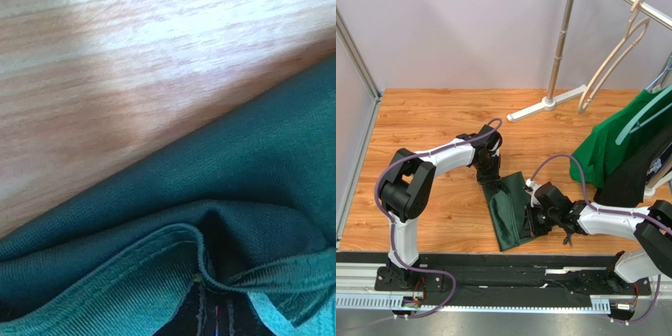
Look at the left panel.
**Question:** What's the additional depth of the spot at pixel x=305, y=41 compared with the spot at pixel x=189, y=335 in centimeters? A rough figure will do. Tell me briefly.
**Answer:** The spot at pixel x=305, y=41 sits 2 centimetres further back.

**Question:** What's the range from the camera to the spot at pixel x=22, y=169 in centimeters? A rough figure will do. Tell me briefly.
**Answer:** The camera is 12 centimetres from the spot at pixel x=22, y=169.

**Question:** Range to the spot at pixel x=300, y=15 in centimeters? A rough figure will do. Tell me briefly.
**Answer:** Roughly 12 centimetres from the viewpoint.

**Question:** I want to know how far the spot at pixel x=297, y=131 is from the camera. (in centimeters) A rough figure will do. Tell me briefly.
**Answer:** Estimated at 13 centimetres.

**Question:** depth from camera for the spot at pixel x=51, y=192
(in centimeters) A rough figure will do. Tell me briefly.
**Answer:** The camera is 13 centimetres from the spot at pixel x=51, y=192.

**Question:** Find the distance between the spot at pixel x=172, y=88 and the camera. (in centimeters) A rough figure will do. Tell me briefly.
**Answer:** It's about 12 centimetres away.

